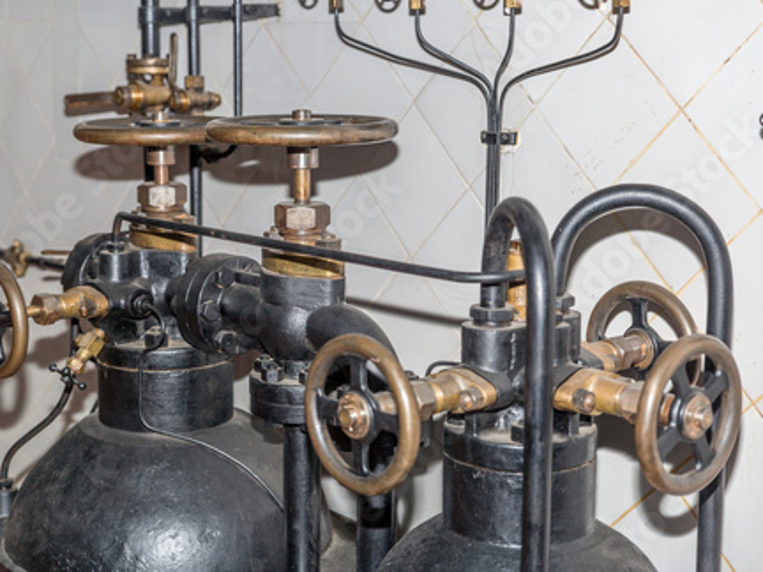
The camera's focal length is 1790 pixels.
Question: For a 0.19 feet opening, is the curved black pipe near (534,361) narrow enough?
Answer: Yes

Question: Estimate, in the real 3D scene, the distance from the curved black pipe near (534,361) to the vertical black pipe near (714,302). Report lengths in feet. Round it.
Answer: 1

